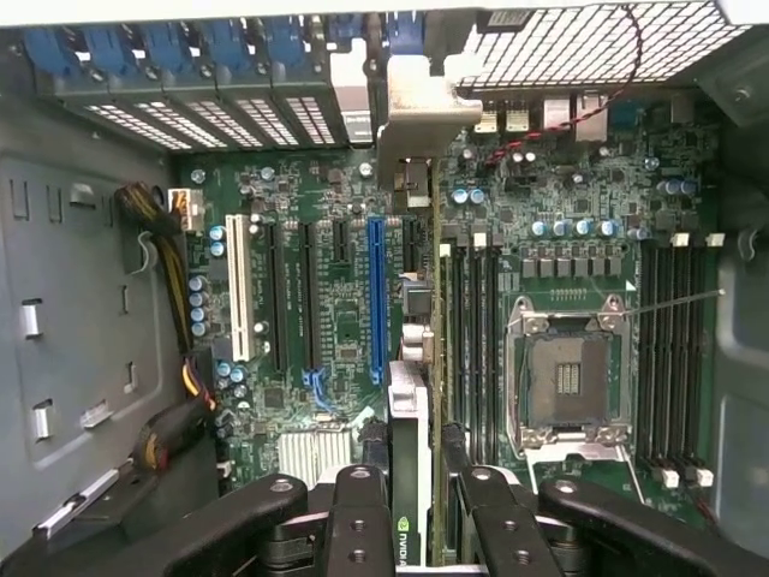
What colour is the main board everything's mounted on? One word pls Green
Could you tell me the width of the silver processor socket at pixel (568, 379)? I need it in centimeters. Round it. 8
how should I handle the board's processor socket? Don't touch the contacts inside.
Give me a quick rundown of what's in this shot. We're looking down into an open computer case with a motherboard full of slots, capacitors and connectors. A black gripper at the bottom has a graphics card between its fingers, seen edge-on. Cables run along the left side and there are vented metal panels at the top.
